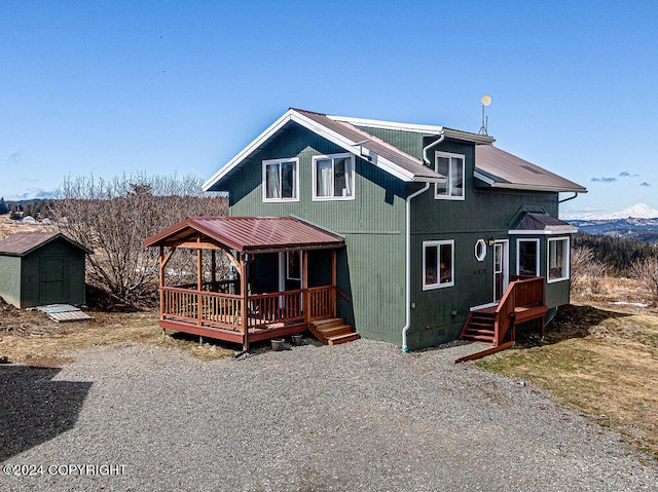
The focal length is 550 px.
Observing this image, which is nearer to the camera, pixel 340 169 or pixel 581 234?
pixel 340 169

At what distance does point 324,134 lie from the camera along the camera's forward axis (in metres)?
14.6

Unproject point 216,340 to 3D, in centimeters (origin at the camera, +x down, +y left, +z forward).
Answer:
(241, 287, 1400)

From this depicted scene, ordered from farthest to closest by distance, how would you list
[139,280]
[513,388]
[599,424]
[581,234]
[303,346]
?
[581,234] > [139,280] > [303,346] > [513,388] > [599,424]

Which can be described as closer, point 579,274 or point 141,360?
point 141,360

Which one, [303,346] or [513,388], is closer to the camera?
[513,388]

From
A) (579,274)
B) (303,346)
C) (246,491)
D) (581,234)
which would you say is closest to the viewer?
(246,491)

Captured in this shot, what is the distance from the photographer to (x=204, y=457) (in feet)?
24.8

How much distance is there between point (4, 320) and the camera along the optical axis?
50.8ft

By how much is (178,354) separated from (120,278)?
9061 mm

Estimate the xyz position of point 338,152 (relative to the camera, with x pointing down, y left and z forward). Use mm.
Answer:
(-2521, -263, 14773)

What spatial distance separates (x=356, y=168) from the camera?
14430 mm

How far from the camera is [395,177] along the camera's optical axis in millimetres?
13641

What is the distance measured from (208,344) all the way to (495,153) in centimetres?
1343

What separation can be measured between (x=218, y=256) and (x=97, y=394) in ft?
52.3

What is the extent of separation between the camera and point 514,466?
7555 millimetres

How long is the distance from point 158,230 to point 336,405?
15458 millimetres

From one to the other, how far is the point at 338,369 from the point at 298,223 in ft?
17.0

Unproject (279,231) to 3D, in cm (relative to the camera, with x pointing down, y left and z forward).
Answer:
(-38, 130, 1429)

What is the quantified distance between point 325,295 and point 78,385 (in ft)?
21.2

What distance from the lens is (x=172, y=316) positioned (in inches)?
565

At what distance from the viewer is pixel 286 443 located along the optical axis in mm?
8109

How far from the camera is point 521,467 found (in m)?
7.54
